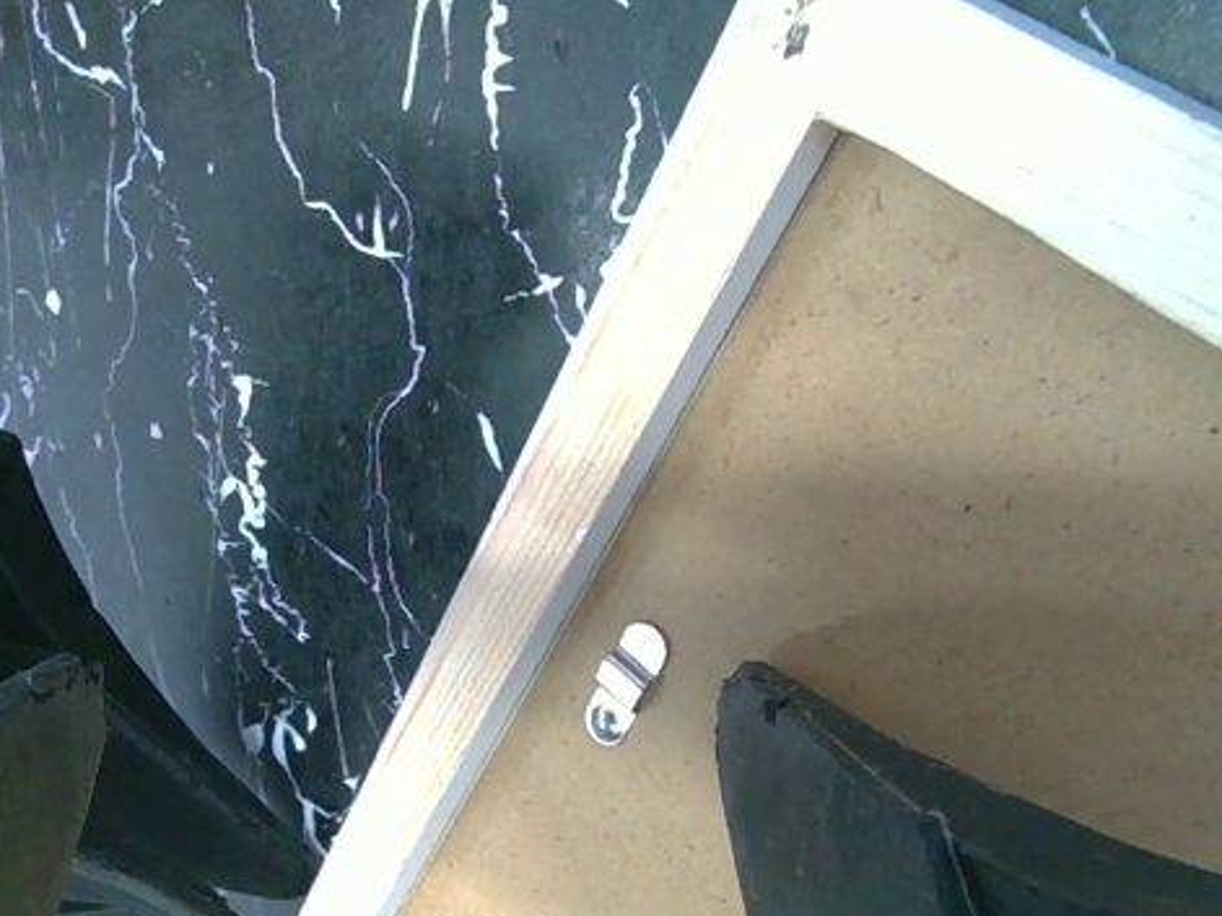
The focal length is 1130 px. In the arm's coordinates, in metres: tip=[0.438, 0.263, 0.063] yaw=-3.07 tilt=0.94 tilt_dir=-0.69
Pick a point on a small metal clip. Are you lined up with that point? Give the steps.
Small metal clip: pixel (629, 670)
Going straight down, the gripper lands at: (537, 631)
Gap right in the picture ≈ 0.013 m
Gap up in the picture ≈ -0.005 m
Picture right, in the arm's axes = (cos(yaw), sin(yaw)) = (cos(-3.07), sin(-3.07)) = (-0.997, -0.072)
Picture up, in the arm's axes = (-sin(yaw), cos(yaw)) = (0.072, -0.997)
Move = gap right × picture right + gap up × picture up = 0.013 × (-0.997, -0.072) + (-0.005) × (0.072, -0.997) = (-0.013, 0.004) m
Target = tip + move = (0.438, 0.263) + (-0.013, 0.004) = (0.425, 0.267) m
Distance to move = √((-0.013)² + 0.004²) = 0.014 m
Lined up (within 0.02 m)? 0.014 < 0.02, so yes
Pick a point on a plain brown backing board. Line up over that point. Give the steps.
Plain brown backing board: pixel (994, 512)
Going straight down, the gripper lands at: (537, 631)
Gap right in the picture ≈ 0.060 m
Gap up in the picture ≈ 0.028 m
Picture right, in the arm's axes = (cos(yaw), sin(yaw)) = (cos(-3.07), sin(-3.07)) = (-0.997, -0.072)
Picture up, in the arm's axes = (-sin(yaw), cos(yaw)) = (0.072, -0.997)
Move = gap right × picture right + gap up × picture up = 0.060 × (-0.997, -0.072) + 0.028 × (0.072, -0.997) = (-0.058, -0.032) m
Target = tip + move = (0.438, 0.263) + (-0.058, -0.032) = (0.380, 0.231) m
Distance to move = √((-0.058)² + (-0.032)²) = 0.066 m
Lined up already (within 0.02 m)? 0.066 ≥ 0.02, so no
